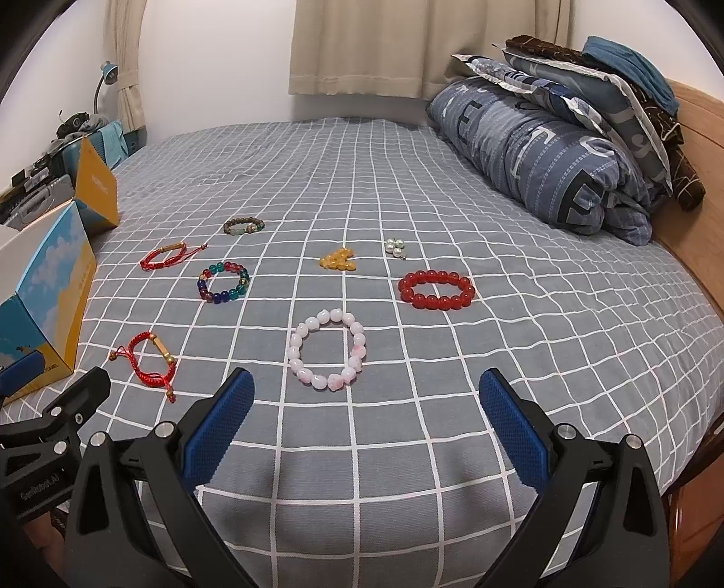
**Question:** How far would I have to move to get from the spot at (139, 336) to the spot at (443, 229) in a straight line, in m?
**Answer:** They're about 0.413 m apart.

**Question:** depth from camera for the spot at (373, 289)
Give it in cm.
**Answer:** 28.8 cm or so.

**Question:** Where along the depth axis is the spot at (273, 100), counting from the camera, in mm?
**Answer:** About 947 mm.

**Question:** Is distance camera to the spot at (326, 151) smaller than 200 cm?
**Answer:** yes

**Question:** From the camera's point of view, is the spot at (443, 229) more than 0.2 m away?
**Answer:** yes

